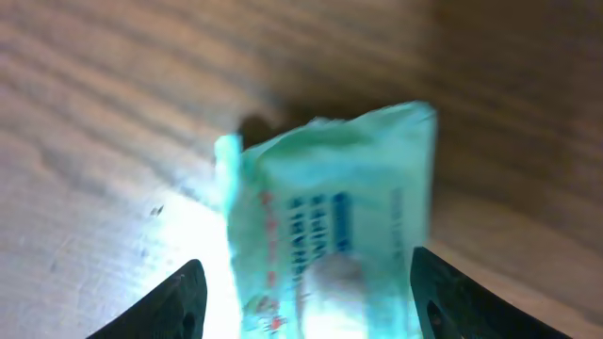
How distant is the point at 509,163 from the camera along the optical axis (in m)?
0.11

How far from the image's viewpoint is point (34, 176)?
0.12m

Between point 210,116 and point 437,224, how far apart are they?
94 mm

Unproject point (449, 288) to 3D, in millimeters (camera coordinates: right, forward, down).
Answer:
(35, 71, 28)

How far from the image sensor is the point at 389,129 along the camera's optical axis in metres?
0.10

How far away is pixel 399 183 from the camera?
10.4 cm

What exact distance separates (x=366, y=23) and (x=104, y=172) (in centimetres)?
11.2

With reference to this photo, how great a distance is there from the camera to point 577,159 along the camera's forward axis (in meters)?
0.11

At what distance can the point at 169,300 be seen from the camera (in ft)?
0.23

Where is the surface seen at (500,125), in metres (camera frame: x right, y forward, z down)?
(0.072, 0.109, -0.015)

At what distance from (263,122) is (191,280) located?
0.06m

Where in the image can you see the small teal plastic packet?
(330, 217)

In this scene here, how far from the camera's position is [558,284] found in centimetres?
11.9

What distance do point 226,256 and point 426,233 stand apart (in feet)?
0.26

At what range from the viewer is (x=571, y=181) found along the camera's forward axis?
111 millimetres
